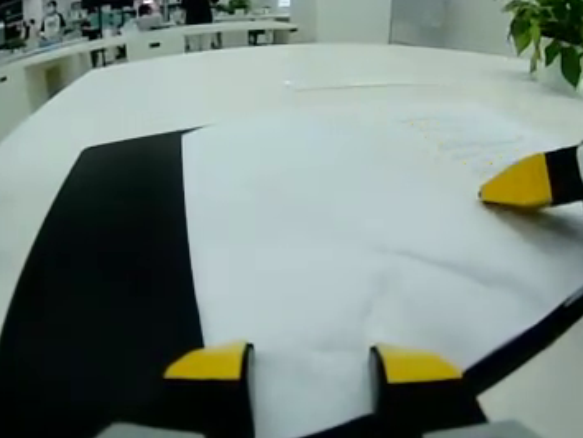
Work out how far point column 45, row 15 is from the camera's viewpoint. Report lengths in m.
3.786m
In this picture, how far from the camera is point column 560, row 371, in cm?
10.3cm
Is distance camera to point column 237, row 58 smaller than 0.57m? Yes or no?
no
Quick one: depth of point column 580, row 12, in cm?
49.1cm
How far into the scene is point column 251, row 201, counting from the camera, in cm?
21.4cm
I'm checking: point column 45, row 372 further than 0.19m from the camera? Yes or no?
no
